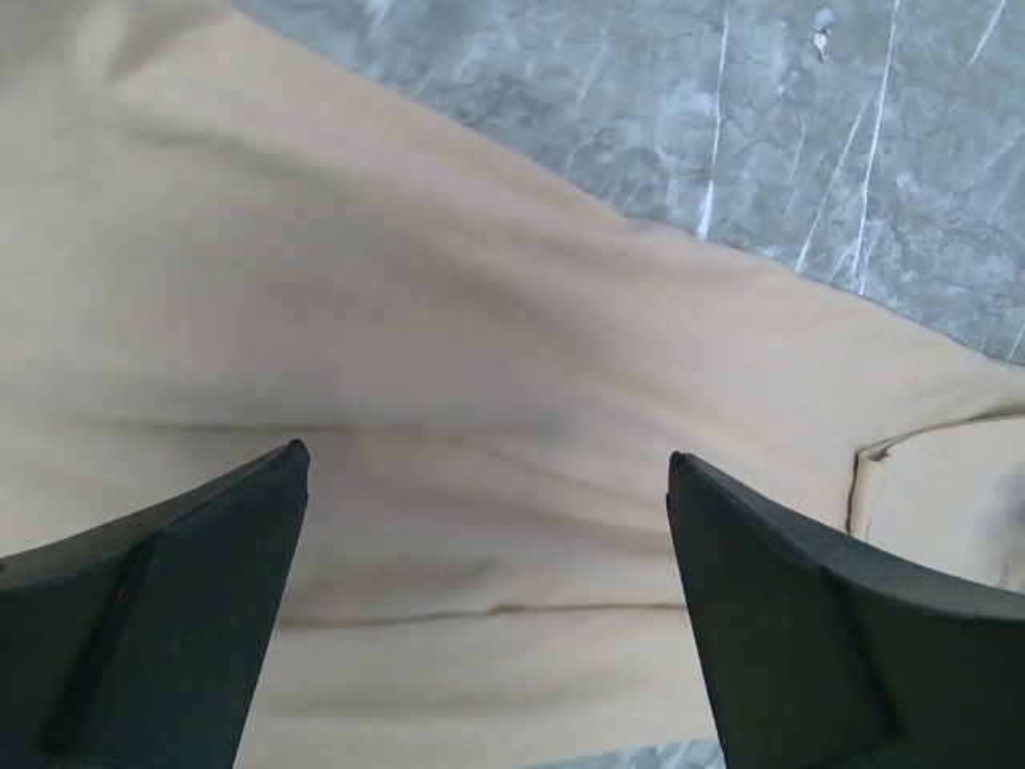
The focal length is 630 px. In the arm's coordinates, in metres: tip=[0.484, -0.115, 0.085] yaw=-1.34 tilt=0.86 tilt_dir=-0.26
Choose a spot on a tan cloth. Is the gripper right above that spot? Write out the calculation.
Tan cloth: pixel (258, 249)
Spot straight below the gripper: (397, 414)
Gap right in the picture: about -0.041 m
Gap up in the picture: about 0.053 m
Picture right, in the arm's axes = (cos(yaw), sin(yaw)) = (cos(-1.34), sin(-1.34)) = (0.229, -0.973)
Picture up, in the arm's axes = (-sin(yaw), cos(yaw)) = (0.973, 0.229)
Move = gap right * picture right + gap up * picture up = -0.041 * (0.229, -0.973) + 0.053 * (0.973, 0.229) = (0.042, 0.052) m
New position = tip + move = (0.484, -0.115) + (0.042, 0.052) = (0.526, -0.063) m
Distance to move = sqrt(0.042^2 + 0.052^2) = 0.067 m
Lined up (within 0.02 m)? 0.067 >= 0.02, so no
